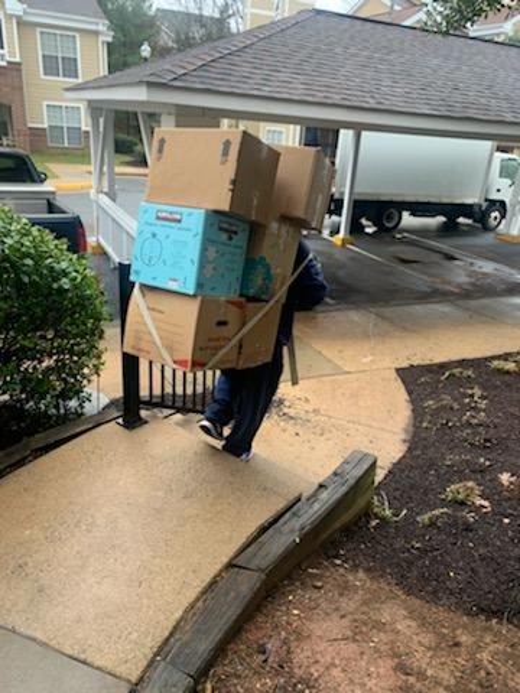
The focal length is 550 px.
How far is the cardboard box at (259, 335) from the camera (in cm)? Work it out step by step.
Edge pixels: (260, 302), (250, 368)
Actual span ≈ 31.4 cm
Span in the image = √((260 − 250)² + (368 − 302)²) = 67 px
Depth = focal length × actual span ÷ span in the image = 550 × 31.4 ÷ 67 = 257.8 cm
